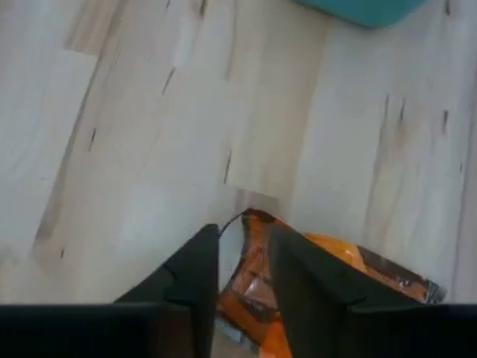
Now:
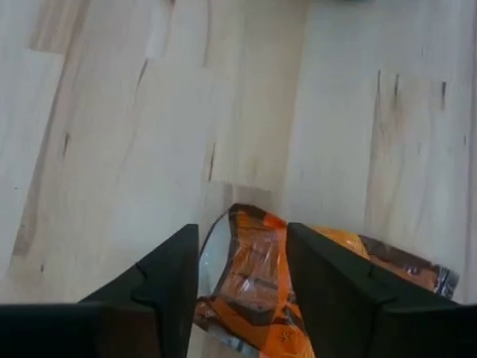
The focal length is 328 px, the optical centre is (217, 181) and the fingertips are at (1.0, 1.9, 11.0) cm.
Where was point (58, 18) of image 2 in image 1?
[94, 21]
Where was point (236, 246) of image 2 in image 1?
[248, 247]
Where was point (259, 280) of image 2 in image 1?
[267, 280]
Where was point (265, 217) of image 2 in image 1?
[274, 222]
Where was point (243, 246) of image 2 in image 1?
[254, 248]
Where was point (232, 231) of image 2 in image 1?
[245, 233]
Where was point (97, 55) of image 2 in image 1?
[128, 59]
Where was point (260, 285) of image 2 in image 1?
[267, 285]
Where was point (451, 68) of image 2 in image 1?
[453, 98]
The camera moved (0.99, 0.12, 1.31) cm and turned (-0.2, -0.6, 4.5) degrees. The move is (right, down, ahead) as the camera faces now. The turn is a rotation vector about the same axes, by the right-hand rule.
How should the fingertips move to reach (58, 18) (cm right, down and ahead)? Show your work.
Match in image 1: (94, 21)
Lens distortion: small
With the camera's turn undone = (94, 21) rotated by (0.2, 0.6, -4.5) degrees = (86, 30)
Disparity in x = 86 - 58 = 28 px
Pixels from centre = 86 - 217 = -131 px
Depth = (focal length * move right - pixels from centre * move ahead) / disparity = (328 * 0.99 - (-131) * 1.31) / 28 = (324.72 - (-171.61)) / 28 = 496.33 / 28 = 17.7 cm
Right of the camera ~ -8.7 cm
Down from the camera ~ -8.9 cm
From the fingertips = (right, down, depth) - fingertips = (-8.7, -8.9, 17.7) - (1.0, 1.9, 11.0) = (-9.7, -10.8, 6.7) cm
Would closing now pinch that exact spot? no
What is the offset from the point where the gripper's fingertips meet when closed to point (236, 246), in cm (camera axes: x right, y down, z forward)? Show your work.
Match in image 1: (248, 247)
Lens distortion: small
With the camera's turn undone = (248, 247) rotated by (0.2, 0.6, -4.5) degrees = (256, 243)
Disparity in x = 256 - 236 = 20 px
Pixels from centre = 256 - 217 = 39 px
Depth = (focal length * move right - pixels from centre * move ahead) / disparity = (328 * 0.99 - 39 * 1.31) / 20 = (324.72 - 51.09) / 20 = 273.63 / 20 = 13.7 cm
Right of the camera = (x - centre x) * depth / focal length = (236 - 217) * 13.7 / 328 = 0.8 cm
Down from the camera = (y - centre y) * depth / focal length = (246 - 181) * 13.7 / 328 = 2.7 cm
From the fingertips = (right, down, depth) - fingertips = (0.8, 2.7, 13.7) - (1.0, 1.9, 11.0) = (-0.2, 0.8, 2.7) cm
Would closing now pinch that exact spot? no
